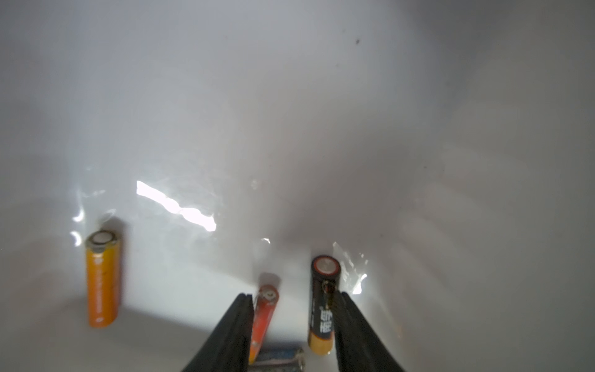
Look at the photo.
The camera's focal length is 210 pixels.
Question: Identify the one closer to the camera: point [239, 293] or point [132, 177].
Answer: Point [132, 177] is in front.

Question: Give the 3D distance separating point [75, 171] and point [239, 293]. No need to be exact.
Answer: Just about 3 inches.

Question: Less than 1 inch from the camera: is that where point [201, 197] is? Yes or no?
Answer: no

Question: Who is nearer to the camera, point [80, 139] or point [309, 302]?
Answer: Point [80, 139], it seems.

